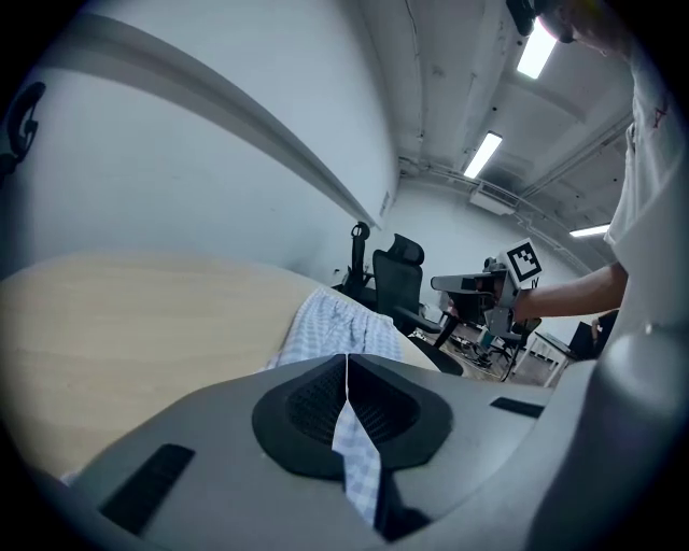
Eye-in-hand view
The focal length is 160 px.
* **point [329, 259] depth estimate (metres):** 2.37
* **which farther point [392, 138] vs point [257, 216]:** point [392, 138]
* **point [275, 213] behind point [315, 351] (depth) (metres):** 0.93
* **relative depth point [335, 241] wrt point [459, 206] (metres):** -1.08
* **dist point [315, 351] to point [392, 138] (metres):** 3.37
